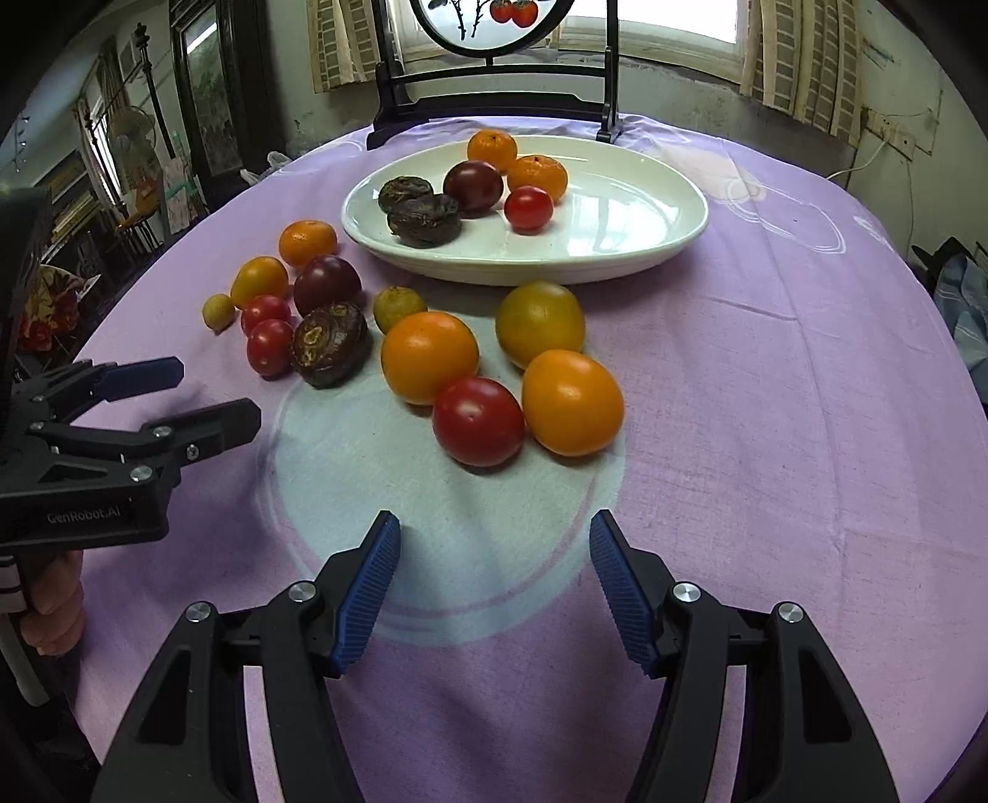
So how far is the round painted screen at pixel column 494, row 93 from the orange fruit at pixel column 572, row 402? Report lengths in centimeters. Answer in JSON.
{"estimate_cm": 53.7}
Width across the orange fruit, please. Report lengths in centimeters. Answer in JSON.
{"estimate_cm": 3.5}
Checking: how far is the orange fruit from my camera right now? Report lengths in centimeters. Answer in JSON.
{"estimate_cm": 12.1}
